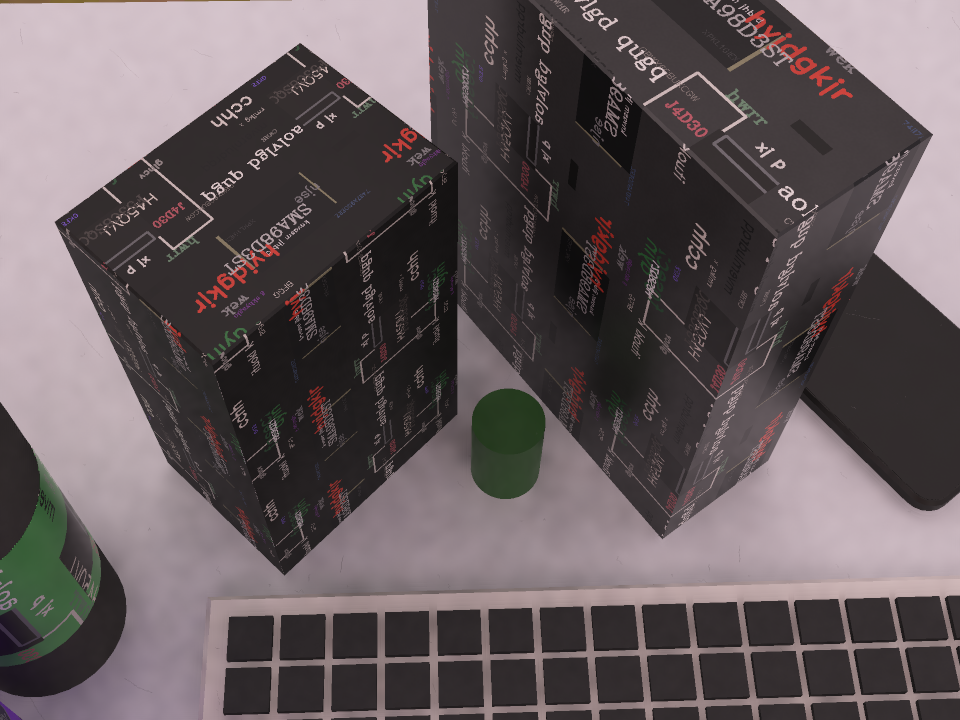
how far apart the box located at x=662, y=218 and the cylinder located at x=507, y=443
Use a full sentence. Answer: A string stretched from the box located at x=662, y=218 to the cylinder located at x=507, y=443 would measure 138 mm.
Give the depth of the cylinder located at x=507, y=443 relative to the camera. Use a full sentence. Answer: Looking through the camera, the cylinder located at x=507, y=443 is about 471 mm away.
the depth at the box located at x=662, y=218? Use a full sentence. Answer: Looking through the camera, the box located at x=662, y=218 is about 361 mm away.
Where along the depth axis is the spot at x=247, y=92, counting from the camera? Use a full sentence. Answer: Along the camera's viewing axis, the spot at x=247, y=92 is 390 mm out.
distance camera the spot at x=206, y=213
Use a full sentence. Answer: The distance between the lens and the spot at x=206, y=213 is 367 mm.
